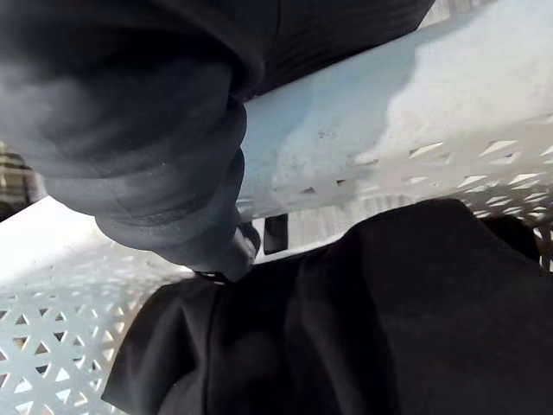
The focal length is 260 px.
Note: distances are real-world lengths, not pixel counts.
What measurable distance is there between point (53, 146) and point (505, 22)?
98 mm

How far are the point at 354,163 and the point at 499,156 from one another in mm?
47

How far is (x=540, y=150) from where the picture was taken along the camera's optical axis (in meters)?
0.081

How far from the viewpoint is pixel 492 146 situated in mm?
78

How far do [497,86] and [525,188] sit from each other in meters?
0.072

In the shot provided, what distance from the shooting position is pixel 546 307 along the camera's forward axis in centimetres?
9.1

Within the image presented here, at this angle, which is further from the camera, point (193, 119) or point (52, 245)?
point (52, 245)

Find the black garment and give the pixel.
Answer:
(364, 320)

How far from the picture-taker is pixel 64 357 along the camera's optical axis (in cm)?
19.1

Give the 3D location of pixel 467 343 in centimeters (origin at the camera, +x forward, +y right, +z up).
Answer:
(9.5, 7.2, -4.5)

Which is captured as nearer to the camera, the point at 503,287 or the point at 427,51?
the point at 427,51

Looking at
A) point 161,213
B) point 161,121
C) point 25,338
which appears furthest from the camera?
point 25,338

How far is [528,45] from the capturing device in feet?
0.205

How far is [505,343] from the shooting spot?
0.090 meters

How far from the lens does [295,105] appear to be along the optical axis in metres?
0.069

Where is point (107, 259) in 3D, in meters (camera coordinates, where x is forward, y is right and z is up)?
(0.136, -0.083, -0.021)

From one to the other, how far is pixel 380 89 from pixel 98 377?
23.9 cm

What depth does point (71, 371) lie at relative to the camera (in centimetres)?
18.4
